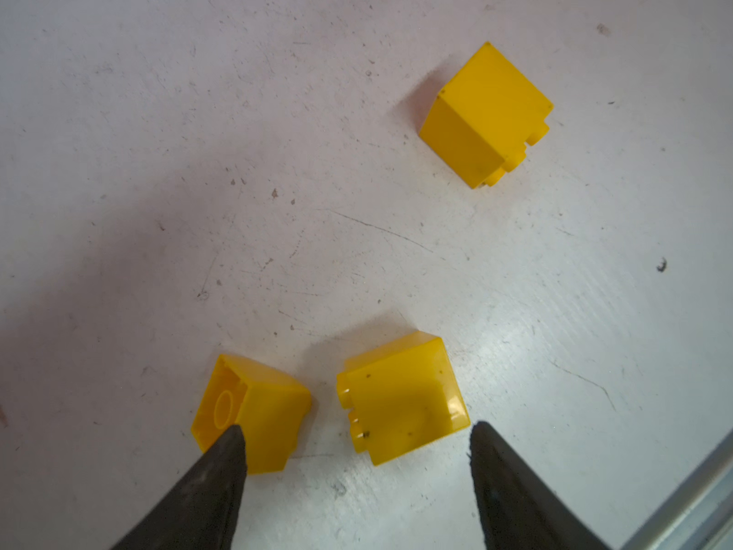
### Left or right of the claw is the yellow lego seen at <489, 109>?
I'd say right.

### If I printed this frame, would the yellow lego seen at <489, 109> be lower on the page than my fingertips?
No.

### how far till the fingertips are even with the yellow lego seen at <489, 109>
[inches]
Still 3.0 inches.

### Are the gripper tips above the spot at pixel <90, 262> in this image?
No.

